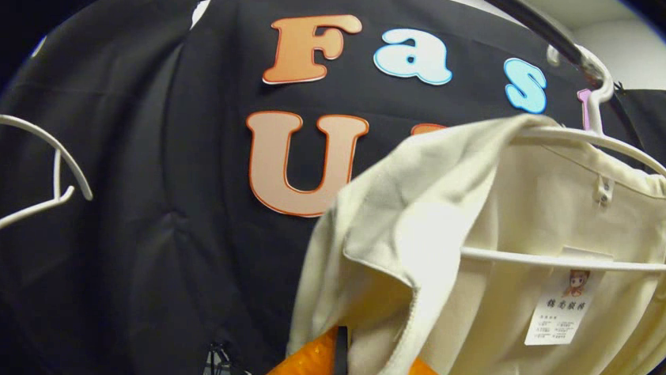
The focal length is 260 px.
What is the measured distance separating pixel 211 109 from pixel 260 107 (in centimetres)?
18.3

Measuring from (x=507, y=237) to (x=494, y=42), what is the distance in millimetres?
952

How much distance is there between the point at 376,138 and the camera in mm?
621

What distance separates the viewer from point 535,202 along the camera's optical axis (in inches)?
5.06

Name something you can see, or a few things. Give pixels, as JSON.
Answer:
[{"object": "empty white hanger", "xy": [39, 181]}]

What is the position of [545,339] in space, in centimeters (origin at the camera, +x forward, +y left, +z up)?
(9.8, -15.0, -11.7)

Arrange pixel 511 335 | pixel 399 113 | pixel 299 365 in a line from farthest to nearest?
pixel 399 113, pixel 511 335, pixel 299 365

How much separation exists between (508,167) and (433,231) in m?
0.091

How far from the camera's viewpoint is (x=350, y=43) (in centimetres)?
62.8

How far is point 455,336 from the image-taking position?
0.125 m

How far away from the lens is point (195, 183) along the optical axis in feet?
2.215

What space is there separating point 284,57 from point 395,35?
335mm

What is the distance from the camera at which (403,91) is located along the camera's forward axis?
62.1cm

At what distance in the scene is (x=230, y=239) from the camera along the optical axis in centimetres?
73.9

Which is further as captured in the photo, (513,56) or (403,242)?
(513,56)

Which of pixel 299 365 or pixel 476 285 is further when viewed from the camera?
pixel 476 285

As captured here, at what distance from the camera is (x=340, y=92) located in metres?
0.620

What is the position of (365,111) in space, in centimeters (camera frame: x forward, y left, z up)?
(61.8, -7.9, 22.3)
